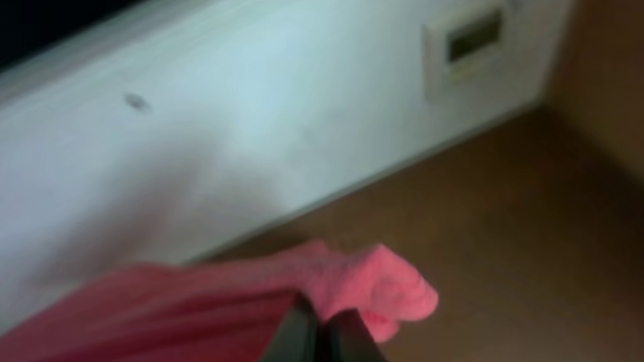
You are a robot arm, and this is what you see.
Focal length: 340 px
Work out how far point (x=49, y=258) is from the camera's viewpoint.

51.8cm

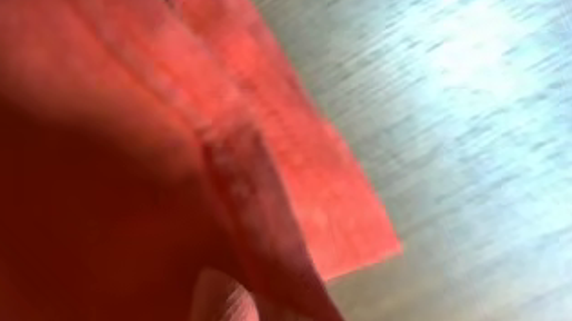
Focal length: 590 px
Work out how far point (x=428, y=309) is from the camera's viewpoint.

26.1cm

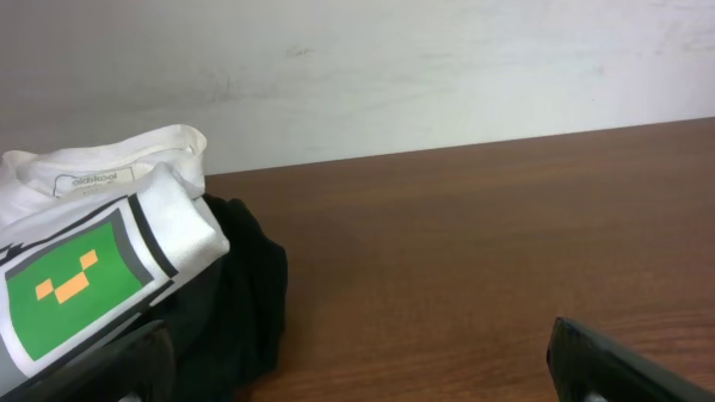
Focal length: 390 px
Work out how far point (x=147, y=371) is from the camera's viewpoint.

8.5cm

